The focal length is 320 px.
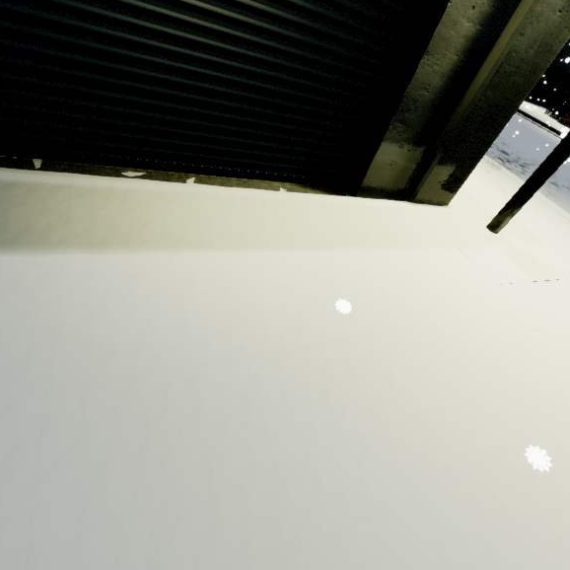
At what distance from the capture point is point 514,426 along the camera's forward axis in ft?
8.87

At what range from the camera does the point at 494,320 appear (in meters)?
3.73

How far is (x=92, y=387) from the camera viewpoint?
6.65ft

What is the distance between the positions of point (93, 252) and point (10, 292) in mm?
648

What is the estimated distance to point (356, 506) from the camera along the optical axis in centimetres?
194

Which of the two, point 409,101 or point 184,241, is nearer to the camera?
point 184,241

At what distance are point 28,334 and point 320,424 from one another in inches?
82.4

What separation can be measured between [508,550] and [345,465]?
3.90 ft

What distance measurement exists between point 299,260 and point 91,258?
1.95 meters

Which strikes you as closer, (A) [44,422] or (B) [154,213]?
(A) [44,422]

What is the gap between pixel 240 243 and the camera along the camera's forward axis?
11.2 ft

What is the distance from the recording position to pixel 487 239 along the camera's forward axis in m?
5.33

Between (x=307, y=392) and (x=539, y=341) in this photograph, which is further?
(x=539, y=341)

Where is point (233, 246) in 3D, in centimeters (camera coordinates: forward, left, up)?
(336, 54, 41)

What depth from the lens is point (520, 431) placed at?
268 cm

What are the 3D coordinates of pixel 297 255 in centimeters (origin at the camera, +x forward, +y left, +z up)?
(355, -14, 32)

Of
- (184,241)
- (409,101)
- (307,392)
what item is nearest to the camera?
(307,392)

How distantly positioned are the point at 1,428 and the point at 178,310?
1.24 m

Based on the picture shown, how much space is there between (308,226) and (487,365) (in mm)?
2536

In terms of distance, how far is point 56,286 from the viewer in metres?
2.46

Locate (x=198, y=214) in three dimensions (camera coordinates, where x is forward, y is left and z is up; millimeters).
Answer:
(3572, 955, 781)

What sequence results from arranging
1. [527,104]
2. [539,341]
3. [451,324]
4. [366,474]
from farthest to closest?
[527,104] → [539,341] → [451,324] → [366,474]

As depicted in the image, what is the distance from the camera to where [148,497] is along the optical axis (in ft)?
5.61
